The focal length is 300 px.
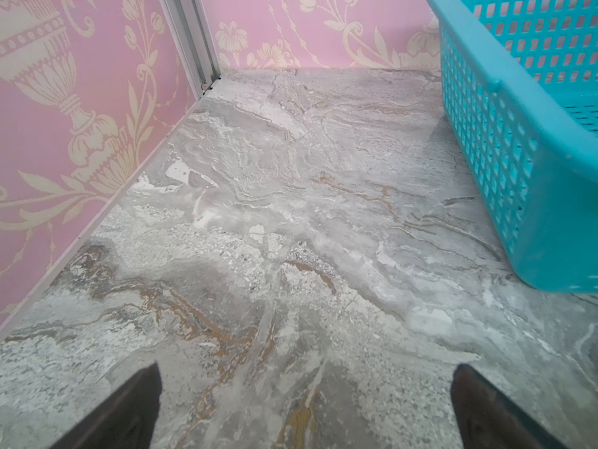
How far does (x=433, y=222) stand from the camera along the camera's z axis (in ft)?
0.68

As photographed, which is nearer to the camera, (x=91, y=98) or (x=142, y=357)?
(x=142, y=357)

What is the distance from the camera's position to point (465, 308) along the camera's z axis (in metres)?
0.17

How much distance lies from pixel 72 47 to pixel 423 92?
1.143ft

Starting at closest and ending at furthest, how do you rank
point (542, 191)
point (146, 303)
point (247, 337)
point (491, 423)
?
point (491, 423)
point (542, 191)
point (247, 337)
point (146, 303)

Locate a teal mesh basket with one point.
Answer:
[574, 206]

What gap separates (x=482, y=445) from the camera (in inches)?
3.09

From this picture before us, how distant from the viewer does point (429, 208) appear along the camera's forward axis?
21.4 centimetres

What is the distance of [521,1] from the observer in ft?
0.78

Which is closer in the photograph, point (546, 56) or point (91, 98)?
point (546, 56)

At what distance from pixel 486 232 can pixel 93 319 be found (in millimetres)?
257

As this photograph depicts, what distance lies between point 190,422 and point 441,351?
0.422ft

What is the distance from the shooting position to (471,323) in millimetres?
162

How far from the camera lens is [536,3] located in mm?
236

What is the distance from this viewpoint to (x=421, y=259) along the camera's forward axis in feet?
0.62

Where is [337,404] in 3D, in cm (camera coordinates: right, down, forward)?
(1.9, 8.0, 14.7)

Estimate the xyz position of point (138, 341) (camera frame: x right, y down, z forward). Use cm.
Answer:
(-9.3, 6.3, 17.9)

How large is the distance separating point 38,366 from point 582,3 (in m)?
0.46
